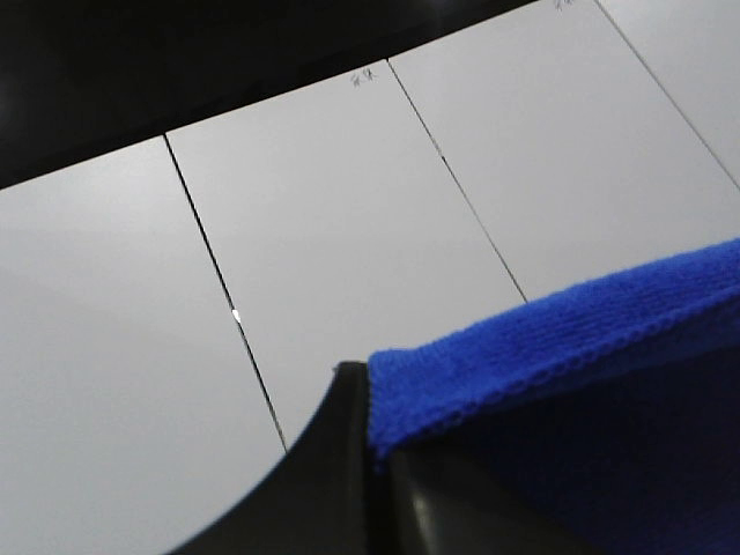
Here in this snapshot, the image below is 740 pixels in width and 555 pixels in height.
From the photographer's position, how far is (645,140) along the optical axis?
94.2 cm

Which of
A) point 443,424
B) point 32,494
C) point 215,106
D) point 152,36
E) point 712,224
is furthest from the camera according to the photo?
point 215,106

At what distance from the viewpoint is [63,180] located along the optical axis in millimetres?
903

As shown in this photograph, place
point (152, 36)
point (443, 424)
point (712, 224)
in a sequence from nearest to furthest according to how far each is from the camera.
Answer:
point (443, 424) < point (712, 224) < point (152, 36)

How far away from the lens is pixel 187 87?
2369 millimetres

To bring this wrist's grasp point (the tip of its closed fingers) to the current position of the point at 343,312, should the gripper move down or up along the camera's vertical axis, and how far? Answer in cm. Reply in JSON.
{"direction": "down", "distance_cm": 5.8}

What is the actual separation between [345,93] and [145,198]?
0.366 m

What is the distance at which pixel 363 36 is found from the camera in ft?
8.664

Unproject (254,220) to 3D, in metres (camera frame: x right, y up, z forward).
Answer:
(-0.176, 0.050, 0.887)

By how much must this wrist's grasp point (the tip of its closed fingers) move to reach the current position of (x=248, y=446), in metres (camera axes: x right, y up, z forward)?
(-0.162, -0.232, 0.656)

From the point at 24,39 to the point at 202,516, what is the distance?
5.628 feet

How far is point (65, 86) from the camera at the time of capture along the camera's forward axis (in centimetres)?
200.5

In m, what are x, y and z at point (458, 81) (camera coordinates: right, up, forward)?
(0.154, 0.291, 0.976)

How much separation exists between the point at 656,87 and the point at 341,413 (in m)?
1.059

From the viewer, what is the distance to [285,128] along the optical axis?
93.6 cm

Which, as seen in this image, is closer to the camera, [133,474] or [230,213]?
[133,474]

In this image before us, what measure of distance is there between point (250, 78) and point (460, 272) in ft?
6.379

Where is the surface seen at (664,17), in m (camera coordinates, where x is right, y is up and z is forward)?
(0.529, 0.418, 1.028)

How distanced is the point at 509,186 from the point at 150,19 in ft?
5.410

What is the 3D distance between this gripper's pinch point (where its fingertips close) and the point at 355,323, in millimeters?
721

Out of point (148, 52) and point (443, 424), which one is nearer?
point (443, 424)

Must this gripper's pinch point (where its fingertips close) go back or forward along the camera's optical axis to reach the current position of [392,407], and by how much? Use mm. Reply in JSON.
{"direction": "back", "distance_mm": 26}

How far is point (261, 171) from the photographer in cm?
91.2

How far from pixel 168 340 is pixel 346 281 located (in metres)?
0.269

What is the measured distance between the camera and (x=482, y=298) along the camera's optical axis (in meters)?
0.853

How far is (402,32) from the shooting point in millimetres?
2706

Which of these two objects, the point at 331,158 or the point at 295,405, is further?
the point at 331,158
